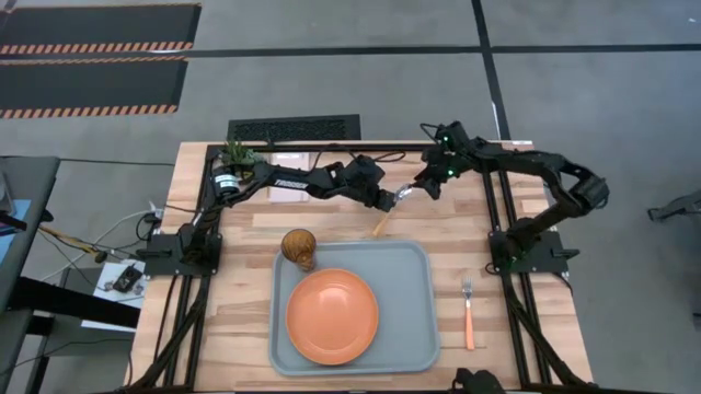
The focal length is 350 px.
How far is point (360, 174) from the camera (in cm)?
88.6
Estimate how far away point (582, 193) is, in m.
0.666
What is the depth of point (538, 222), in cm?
82.6
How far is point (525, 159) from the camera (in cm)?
75.7
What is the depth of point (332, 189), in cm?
89.0
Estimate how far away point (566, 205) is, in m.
0.692
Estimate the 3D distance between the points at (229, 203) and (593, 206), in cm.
73.0
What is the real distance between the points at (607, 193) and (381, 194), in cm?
49.6
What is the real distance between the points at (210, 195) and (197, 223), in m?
0.126
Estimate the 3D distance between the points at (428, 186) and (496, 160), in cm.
18.9
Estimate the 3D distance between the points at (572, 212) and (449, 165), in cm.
33.4
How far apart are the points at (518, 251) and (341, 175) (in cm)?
50.9
